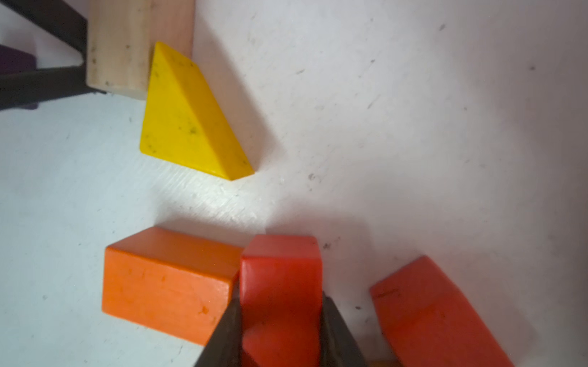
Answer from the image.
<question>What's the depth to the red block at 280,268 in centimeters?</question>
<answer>8.9</answer>
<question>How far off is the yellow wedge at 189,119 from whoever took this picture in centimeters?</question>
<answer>8.9</answer>
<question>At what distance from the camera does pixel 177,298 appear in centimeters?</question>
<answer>9.8</answer>
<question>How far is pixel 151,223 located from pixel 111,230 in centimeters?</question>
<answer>2.6</answer>
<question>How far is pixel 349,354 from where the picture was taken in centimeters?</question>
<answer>6.9</answer>
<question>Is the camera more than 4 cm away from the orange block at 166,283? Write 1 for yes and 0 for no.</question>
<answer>1</answer>
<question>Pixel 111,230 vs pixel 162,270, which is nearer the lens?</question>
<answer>pixel 162,270</answer>
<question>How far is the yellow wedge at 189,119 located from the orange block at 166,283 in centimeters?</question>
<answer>6.3</answer>
